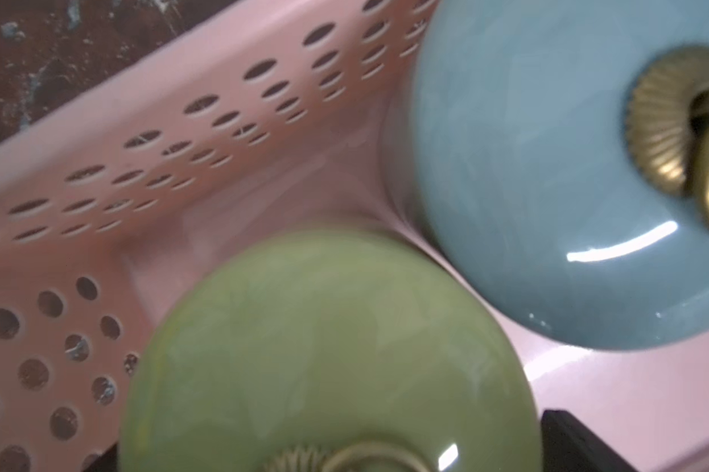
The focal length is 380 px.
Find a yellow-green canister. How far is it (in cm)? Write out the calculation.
Pixel: (320, 344)
Edges: (130, 390), (531, 390)
Size in pixels = 531 - 130 = 401 px
True size ≈ 7.1 cm
Distance = focal length · true size / size in pixels = 380 · 7.1 / 401 = 6.7 cm
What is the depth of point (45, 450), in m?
0.097
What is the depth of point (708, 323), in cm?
6.9
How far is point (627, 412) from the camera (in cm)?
16.2
